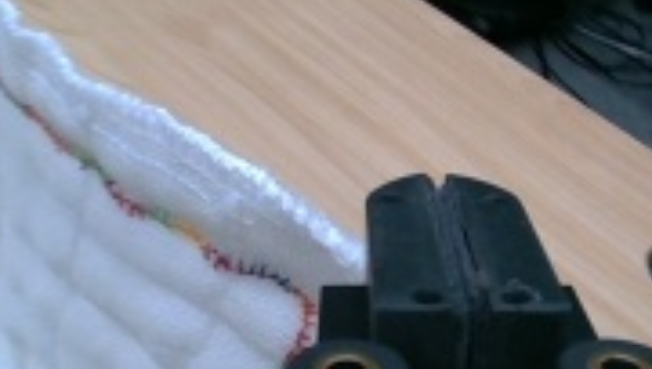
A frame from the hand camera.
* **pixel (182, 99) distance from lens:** 45.9 centimeters
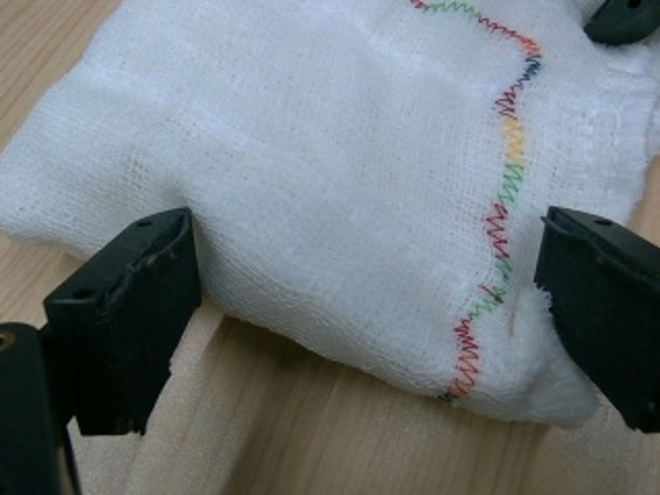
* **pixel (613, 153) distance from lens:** 10.2 centimeters
